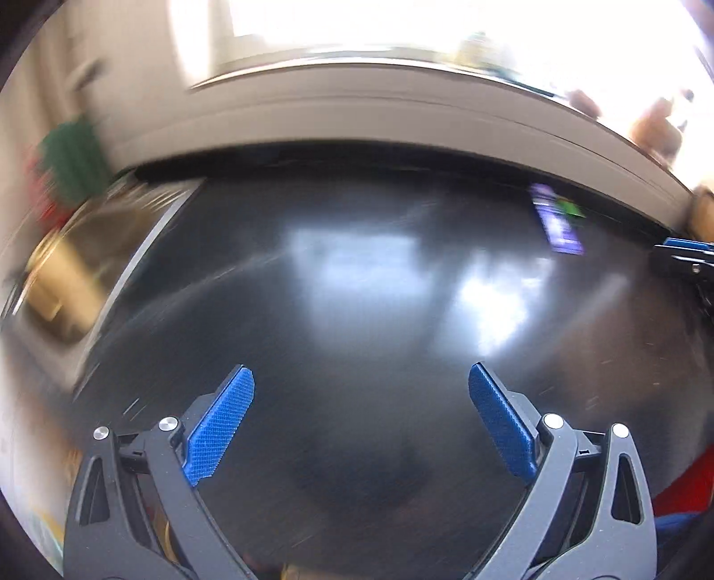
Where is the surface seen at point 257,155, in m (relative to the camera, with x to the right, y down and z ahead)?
(-0.178, -0.238, 0.422)

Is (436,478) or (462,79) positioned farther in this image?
(462,79)

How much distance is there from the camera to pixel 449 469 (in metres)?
0.17

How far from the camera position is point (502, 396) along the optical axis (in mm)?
86

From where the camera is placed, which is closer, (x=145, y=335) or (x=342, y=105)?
(x=145, y=335)

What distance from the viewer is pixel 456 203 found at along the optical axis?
360 millimetres

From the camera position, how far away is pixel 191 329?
23.8cm

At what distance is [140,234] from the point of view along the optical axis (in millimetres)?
336

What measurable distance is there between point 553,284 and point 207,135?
0.60m

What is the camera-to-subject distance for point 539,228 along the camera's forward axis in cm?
33.7

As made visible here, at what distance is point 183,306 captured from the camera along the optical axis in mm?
253

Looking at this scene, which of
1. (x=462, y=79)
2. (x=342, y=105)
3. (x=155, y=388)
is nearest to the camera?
(x=155, y=388)

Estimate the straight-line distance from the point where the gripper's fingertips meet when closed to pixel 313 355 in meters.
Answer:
0.11

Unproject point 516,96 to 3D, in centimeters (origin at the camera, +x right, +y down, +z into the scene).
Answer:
(24.2, -29.6, 28.7)

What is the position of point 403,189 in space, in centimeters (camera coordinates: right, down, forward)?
(6.6, -14.6, 37.7)

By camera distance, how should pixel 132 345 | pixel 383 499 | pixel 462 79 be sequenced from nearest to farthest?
pixel 383 499, pixel 132 345, pixel 462 79

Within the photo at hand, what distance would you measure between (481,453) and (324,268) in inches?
9.10

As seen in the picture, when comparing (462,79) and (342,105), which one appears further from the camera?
(342,105)

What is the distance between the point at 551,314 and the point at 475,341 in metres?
0.11

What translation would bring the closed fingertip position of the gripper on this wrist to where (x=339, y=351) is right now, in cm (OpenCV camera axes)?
(-1.5, 1.8, 10.0)

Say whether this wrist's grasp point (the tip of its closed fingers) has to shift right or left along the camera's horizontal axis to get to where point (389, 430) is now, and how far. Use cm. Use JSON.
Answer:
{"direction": "right", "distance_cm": 2.5}

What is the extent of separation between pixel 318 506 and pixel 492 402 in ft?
0.50

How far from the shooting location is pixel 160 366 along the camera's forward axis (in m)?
0.21

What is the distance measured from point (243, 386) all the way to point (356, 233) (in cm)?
24.3

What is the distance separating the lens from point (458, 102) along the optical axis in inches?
12.70

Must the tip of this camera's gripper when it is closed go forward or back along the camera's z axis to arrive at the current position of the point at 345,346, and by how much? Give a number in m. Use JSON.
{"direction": "forward", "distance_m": 0.102}

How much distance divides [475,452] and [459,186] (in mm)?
367
